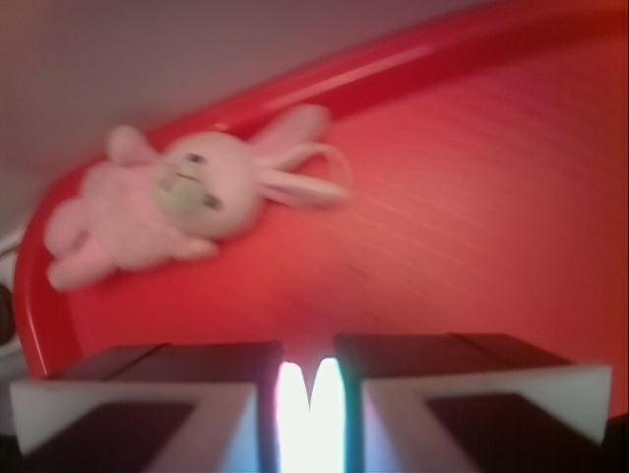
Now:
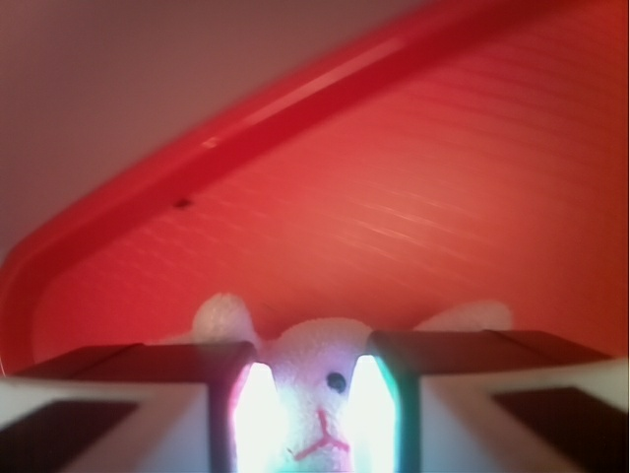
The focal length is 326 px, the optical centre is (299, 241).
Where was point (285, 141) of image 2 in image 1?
[358, 108]
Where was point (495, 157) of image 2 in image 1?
[561, 148]
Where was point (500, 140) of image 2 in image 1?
[566, 132]
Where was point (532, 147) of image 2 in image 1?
[593, 143]
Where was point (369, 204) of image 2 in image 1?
[439, 181]
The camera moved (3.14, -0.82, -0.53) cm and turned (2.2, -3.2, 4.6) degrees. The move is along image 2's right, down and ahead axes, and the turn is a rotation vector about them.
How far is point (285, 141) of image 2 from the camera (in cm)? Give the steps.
In image 1: (358, 108)
Lens distortion: small
Without the rotation = (358, 108) rotated by (-2.2, 3.2, -4.6) degrees = (366, 116)
Parallax in x = 366 − 285 = 81 px
Pixels from centre = 366 − 299 = 67 px
Depth = (focal length × move right − pixels from centre × move ahead) ÷ parallax = (326 × 3.14 − 67 × (-0.53)) ÷ 81 = (1023.64 − (-35.51)) ÷ 81 = 1059.15 ÷ 81 = 13.1 cm
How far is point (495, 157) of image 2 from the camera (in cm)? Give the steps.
In image 1: (561, 148)
Lens distortion: too large to triangulate
Estimated depth ≈ 12.0 cm
